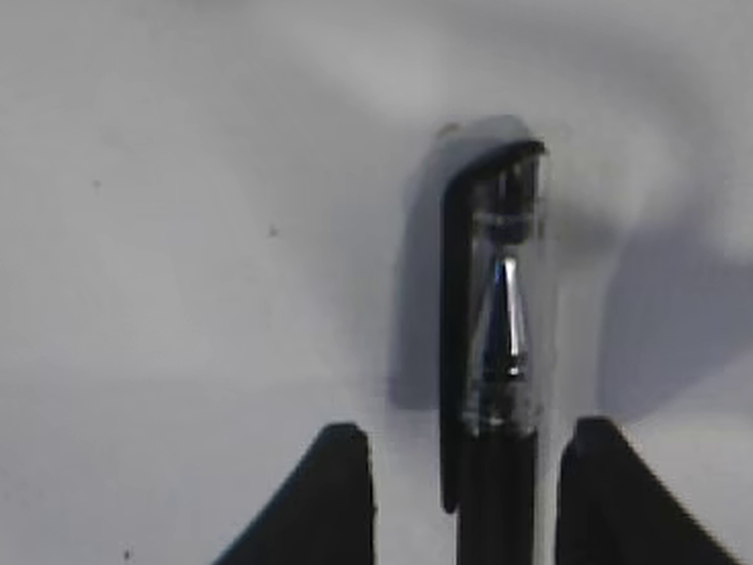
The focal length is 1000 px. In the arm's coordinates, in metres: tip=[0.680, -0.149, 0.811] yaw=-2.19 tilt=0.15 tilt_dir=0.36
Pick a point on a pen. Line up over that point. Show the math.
Pen: pixel (496, 463)
Spot straight below the gripper: (463, 413)
Error right in the picture ≈ 0.005 m
Error up in the picture ≈ -0.007 m
Picture right, in the arm's axes = (cos(yaw), sin(yaw)) = (cos(-2.19), sin(-2.19)) = (-0.580, -0.814)
Picture up, in the arm's axes = (-sin(yaw), cos(yaw)) = (0.814, -0.580)
Move = error right × picture right + error up × picture up = 0.005 × (-0.580, -0.814) + (-0.007) × (0.814, -0.580) = (-0.009, 0.000) m
Goal = tip + move = (0.680, -0.149) + (-0.009, 0.000) = (0.671, -0.149) m
Length of the move = √((-0.009)² + 0.000²) = 0.009 m
Lined up before the move (within 0.02 m)? 0.009 < 0.02, so yes
